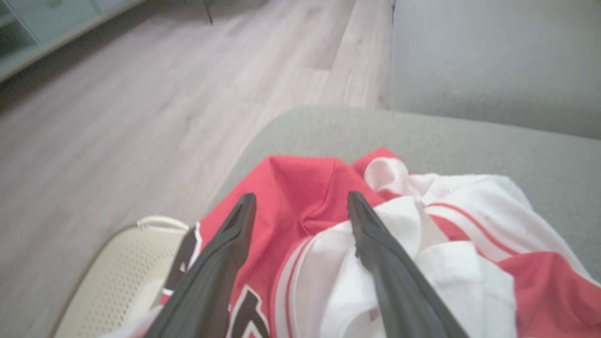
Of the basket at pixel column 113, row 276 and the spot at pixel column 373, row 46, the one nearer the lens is the basket at pixel column 113, row 276.
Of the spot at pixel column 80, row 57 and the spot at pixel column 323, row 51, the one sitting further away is the spot at pixel column 80, row 57.
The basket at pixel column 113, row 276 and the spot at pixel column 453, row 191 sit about 67.5 centimetres from each other.
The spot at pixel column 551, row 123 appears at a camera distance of 36.2 centimetres.
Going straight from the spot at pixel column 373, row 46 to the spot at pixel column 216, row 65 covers 82.0 centimetres.
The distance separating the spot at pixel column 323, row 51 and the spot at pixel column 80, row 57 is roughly 158.5 centimetres.
